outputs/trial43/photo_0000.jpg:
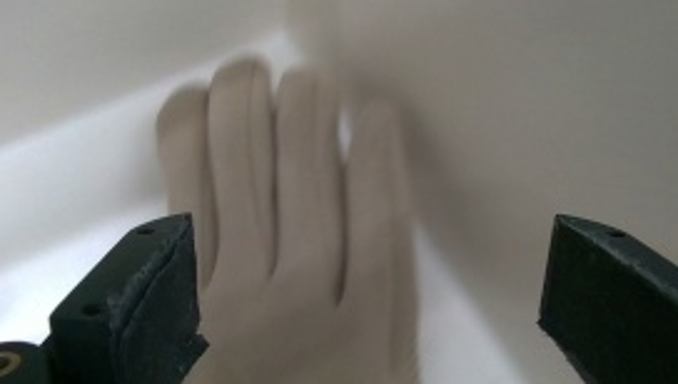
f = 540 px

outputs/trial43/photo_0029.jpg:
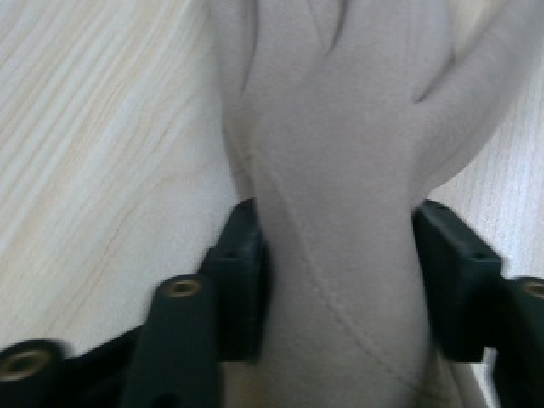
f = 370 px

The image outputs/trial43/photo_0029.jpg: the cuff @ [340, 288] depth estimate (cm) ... 8.0
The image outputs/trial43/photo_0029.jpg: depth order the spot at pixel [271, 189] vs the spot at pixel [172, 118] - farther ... spot at pixel [172, 118]
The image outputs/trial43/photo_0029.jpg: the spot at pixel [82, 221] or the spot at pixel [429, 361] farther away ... spot at pixel [82, 221]
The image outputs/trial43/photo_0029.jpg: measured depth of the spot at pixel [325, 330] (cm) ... 7.7
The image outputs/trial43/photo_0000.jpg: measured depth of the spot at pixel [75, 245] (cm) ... 21.5
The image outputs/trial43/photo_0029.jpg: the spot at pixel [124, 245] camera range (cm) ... 12.1
